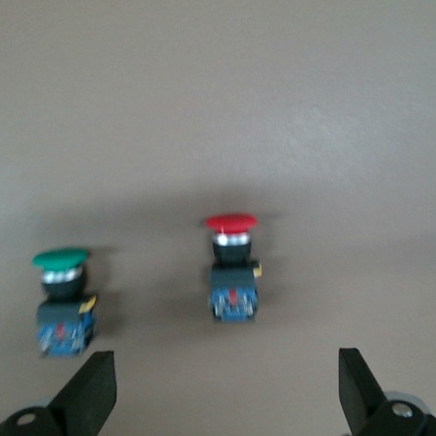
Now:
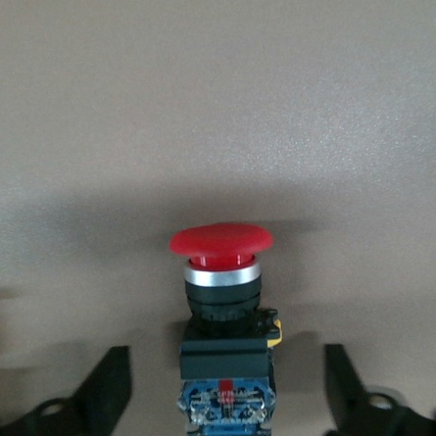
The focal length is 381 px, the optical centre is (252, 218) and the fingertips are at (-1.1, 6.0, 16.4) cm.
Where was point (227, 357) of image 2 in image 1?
[233, 279]
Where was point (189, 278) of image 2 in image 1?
[214, 241]
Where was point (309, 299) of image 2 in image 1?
[277, 253]
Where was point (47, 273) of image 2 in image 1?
[135, 239]
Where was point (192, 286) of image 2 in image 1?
[216, 245]
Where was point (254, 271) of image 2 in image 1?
[248, 239]
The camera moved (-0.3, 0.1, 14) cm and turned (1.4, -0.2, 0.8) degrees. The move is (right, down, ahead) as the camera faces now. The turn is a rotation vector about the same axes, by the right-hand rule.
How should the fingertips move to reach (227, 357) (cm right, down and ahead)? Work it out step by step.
Match in image 1: (233, 279)
Lens distortion: small
With the camera's turn undone = (233, 279) rotated by (-1.4, 0.2, -0.8) degrees = (235, 289)
Shift in y = 289 - 357 = -68 px
Pixels from centre = 289 - 218 = 71 px
Depth = (focal length * move down - pixels from centre * move ahead) / shift = (381 * 0.1 - 71 * 14) / (-68) = (38.1 - 994) / (-68) = -955.9 / (-68) = 14.1 cm
Right of the camera = (x - centre x) * depth / focal length = (227 - 252) * 14.1 / 381 = -0.9 cm
Down from the camera = (y - centre y) * depth / focal length = (357 - 218) * 14.1 / 381 = 5.1 cm
Offset = (right, down, depth) - fingertips = (-0.9, 5.1, 14.1) - (-1.1, 6.0, 16.4) = (0.2, -0.9, -2.3) cm
Between the fingers? maybe
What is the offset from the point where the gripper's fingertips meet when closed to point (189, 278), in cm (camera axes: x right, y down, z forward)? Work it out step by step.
Match in image 1: (214, 241)
Lens distortion: small
With the camera's turn undone = (214, 241) rotated by (-1.4, 0.2, -0.8) degrees = (216, 251)
Shift in x = 216 - 189 = 27 px
Pixels from centre = 216 - 252 = -36 px
Depth = (focal length * move right - pixels from centre * move ahead) / shift = (381 * (-0.3) - (-36) * 14) / 27 = (-114.3 - (-504)) / 27 = 389.7 / 27 = 14.4 cm
Right of the camera = (x - centre x) * depth / focal length = (189 - 252) * 14.4 / 381 = -2.4 cm
Down from the camera = (y - centre y) * depth / focal length = (278 - 218) * 14.4 / 381 = 2.3 cm
Offset = (right, down, depth) - fingertips = (-2.4, 2.3, 14.4) - (-1.1, 6.0, 16.4) = (-1.3, -3.7, -2.0) cm
Between the fingers? no
